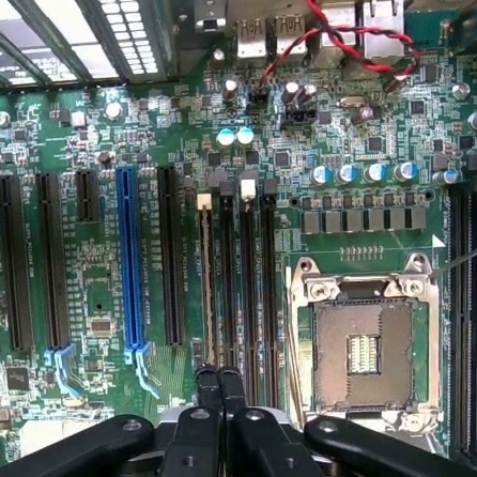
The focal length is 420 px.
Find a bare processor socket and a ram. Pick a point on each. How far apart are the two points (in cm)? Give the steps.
Bare processor socket: at (365, 348), depth ≈ 21.4 cm
Ram: at (206, 278), depth ≈ 21.3 cm
Gap across the image ≈ 8.9 cm
Depth gap = 21.4 - 21.3 = 0.1 cm
Straight-line distance = √(gap across the image² + depth gap²) = √(8.9² + 0.1²) = 8.9 cm
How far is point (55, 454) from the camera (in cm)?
8.9
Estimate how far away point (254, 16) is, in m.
0.19
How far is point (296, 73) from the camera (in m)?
0.21
